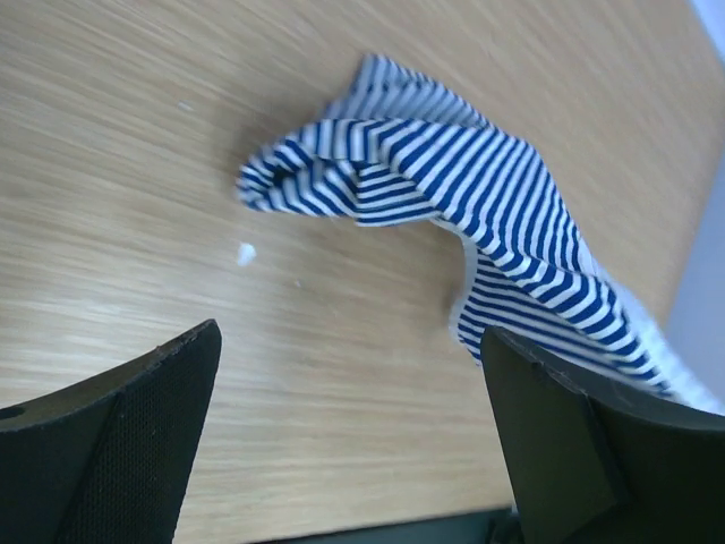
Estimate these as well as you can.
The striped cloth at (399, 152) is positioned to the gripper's right.
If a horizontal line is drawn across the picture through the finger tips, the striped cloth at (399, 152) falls above it.
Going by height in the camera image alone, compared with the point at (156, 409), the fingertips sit higher.
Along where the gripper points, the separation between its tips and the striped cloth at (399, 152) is 0.13 metres.
